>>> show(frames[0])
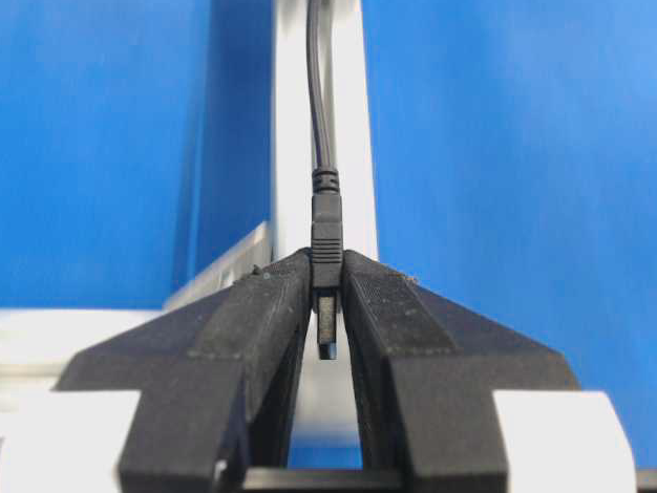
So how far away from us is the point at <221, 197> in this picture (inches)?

8.7

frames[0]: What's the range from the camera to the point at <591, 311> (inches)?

8.9

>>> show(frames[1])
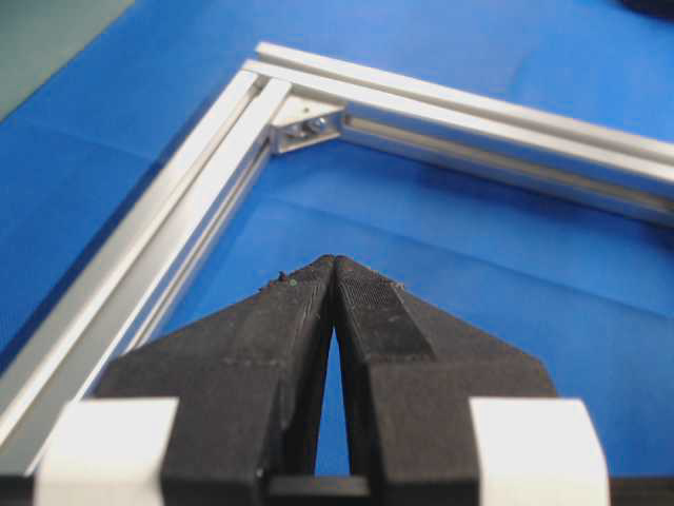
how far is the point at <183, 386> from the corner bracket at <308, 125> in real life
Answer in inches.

11.1

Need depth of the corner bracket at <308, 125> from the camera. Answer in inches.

13.5

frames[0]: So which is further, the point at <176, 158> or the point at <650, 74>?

point at <650, 74>

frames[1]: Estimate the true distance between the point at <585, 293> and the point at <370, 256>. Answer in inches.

3.8

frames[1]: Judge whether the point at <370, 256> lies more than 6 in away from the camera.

yep

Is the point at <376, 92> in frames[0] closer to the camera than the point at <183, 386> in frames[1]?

nope

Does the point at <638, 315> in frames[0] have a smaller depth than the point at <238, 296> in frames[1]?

yep

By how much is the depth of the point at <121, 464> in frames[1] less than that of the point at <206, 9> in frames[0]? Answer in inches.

7.6

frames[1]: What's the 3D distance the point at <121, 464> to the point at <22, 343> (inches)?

8.9

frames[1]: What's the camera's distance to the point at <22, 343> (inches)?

10.4

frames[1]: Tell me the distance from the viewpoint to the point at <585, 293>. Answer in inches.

11.8

